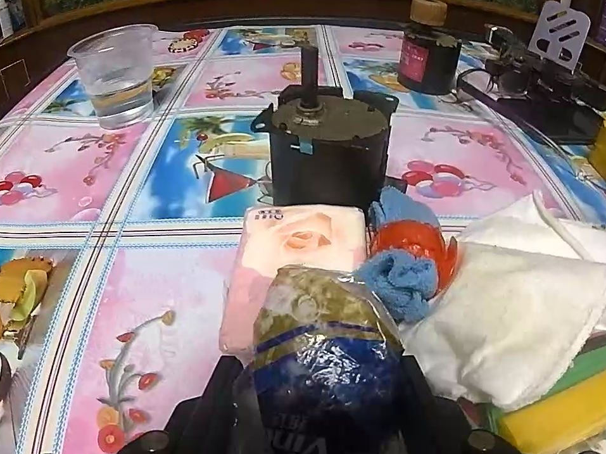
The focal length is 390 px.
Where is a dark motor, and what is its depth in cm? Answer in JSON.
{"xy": [330, 148], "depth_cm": 16.3}
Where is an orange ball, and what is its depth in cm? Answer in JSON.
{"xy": [412, 243], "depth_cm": 14.9}
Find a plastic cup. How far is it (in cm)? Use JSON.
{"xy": [114, 75], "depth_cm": 25.5}
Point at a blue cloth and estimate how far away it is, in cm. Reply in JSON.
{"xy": [399, 275], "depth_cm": 14.0}
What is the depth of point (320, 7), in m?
1.015
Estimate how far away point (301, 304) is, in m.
0.114
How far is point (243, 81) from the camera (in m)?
0.345
